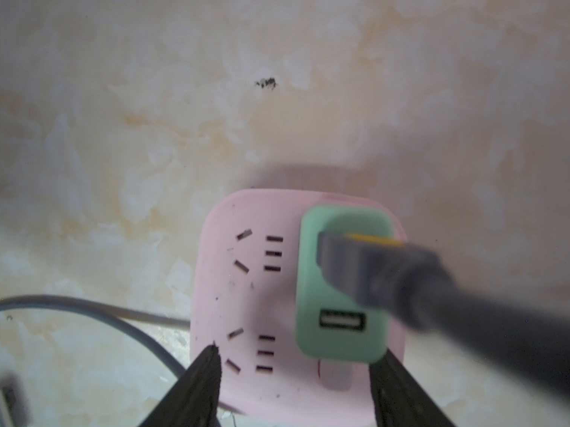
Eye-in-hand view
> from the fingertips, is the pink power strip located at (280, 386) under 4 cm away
Yes.
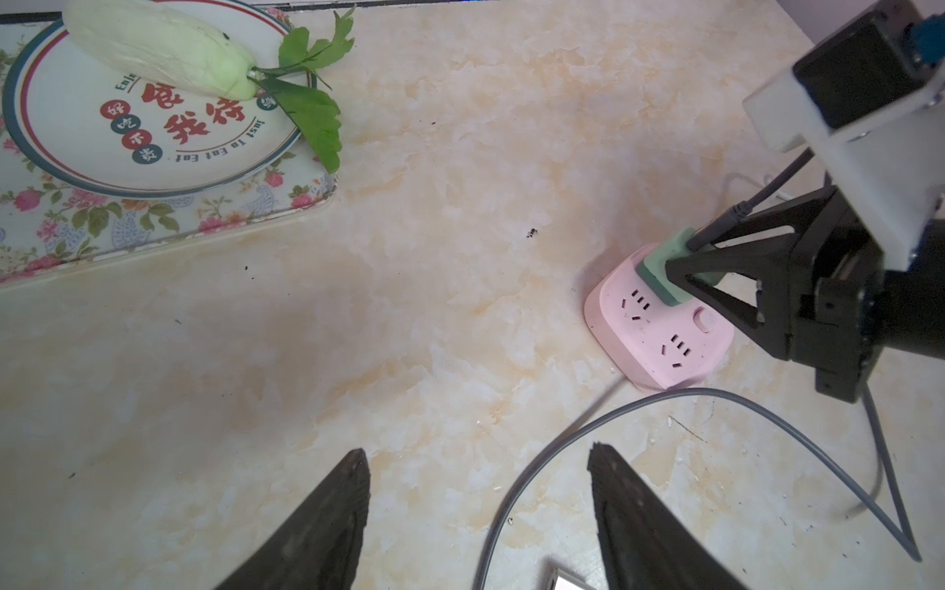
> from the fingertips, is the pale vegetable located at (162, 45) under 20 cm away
No.
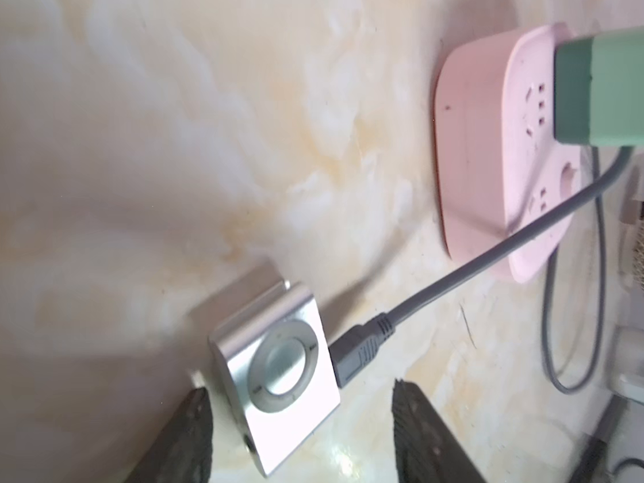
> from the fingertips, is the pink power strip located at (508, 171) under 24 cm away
Yes.
